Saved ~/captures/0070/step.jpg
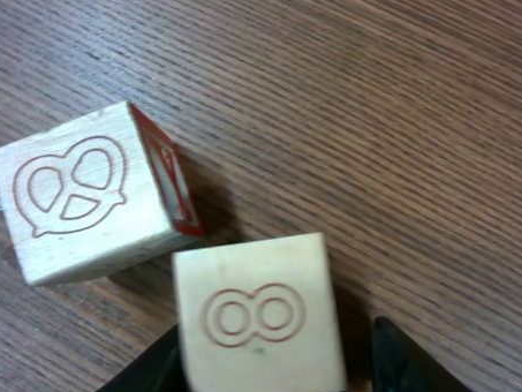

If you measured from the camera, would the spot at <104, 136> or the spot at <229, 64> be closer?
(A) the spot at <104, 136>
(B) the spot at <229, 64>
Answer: A
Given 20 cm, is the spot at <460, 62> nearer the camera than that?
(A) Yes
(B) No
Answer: A
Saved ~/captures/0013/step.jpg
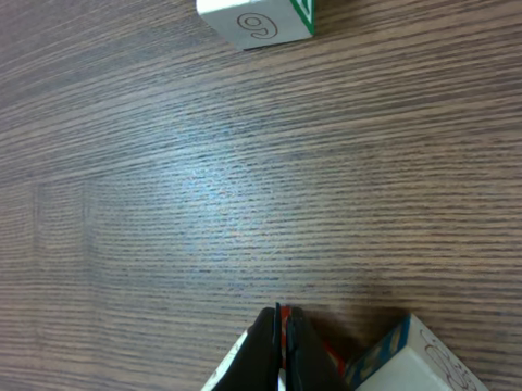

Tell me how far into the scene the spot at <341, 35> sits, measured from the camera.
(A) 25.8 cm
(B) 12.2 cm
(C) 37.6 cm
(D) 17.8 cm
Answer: B
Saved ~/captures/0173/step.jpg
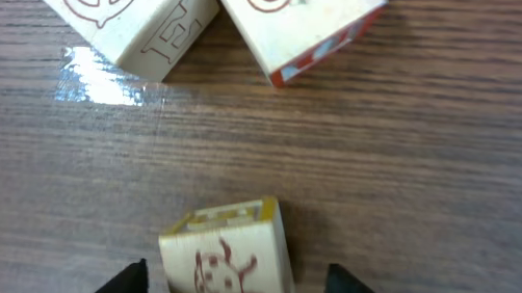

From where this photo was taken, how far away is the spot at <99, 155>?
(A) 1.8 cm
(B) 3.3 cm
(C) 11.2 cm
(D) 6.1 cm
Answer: C
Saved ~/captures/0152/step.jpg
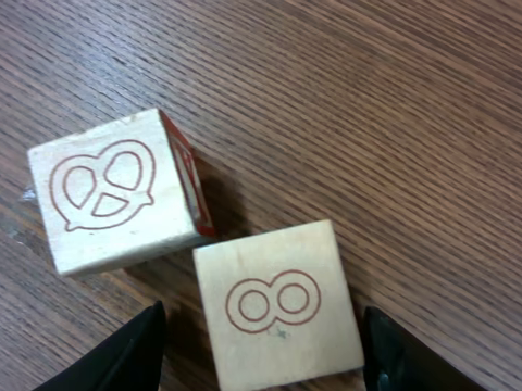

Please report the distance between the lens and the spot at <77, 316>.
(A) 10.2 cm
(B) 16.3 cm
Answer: A
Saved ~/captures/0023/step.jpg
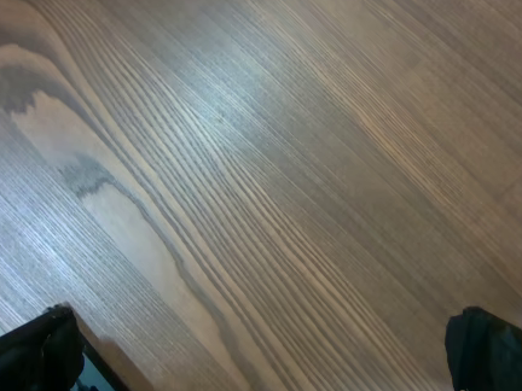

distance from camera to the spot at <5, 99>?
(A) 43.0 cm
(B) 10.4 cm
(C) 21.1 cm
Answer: A
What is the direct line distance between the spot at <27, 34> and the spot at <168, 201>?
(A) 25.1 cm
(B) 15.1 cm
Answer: A
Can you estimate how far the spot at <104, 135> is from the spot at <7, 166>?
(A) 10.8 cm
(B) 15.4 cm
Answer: A
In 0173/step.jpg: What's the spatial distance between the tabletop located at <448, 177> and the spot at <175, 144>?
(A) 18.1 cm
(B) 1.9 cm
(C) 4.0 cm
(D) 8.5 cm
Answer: D
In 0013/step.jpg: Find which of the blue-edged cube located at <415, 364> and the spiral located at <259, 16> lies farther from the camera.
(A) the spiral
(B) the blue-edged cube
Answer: A
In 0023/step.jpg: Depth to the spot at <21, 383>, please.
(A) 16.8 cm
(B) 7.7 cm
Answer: B
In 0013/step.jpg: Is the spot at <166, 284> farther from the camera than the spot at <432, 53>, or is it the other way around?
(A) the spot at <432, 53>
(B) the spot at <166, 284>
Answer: B
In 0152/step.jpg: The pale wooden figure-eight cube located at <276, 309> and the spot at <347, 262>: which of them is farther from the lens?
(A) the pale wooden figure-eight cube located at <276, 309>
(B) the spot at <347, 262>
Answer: B
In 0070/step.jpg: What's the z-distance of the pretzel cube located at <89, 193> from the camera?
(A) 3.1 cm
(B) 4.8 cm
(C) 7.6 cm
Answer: C
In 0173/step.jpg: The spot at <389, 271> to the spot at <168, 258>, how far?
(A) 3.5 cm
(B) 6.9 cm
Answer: B
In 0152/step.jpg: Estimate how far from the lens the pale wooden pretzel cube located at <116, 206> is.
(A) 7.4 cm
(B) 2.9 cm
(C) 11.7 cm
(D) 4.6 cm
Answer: A
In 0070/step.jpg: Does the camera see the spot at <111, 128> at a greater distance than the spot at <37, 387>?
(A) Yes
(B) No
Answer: B
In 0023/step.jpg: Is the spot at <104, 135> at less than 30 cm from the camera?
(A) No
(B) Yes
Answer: A
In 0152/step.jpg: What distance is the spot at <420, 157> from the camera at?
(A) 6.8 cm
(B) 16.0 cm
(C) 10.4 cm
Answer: C
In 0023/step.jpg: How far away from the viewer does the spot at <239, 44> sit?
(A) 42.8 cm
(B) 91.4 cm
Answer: A
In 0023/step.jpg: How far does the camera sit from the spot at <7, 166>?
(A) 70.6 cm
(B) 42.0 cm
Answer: B
